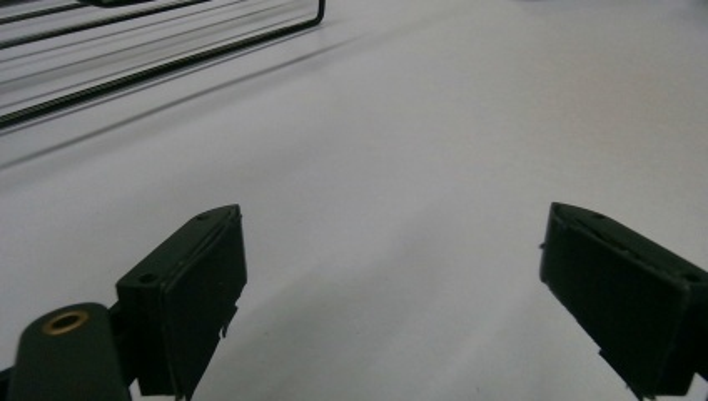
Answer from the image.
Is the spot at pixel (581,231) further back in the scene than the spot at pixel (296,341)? No.
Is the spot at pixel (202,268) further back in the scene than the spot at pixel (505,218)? No.
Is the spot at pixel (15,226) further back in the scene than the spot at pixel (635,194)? No.
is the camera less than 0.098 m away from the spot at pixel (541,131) No.
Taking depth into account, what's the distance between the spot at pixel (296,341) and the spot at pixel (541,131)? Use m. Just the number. 0.170
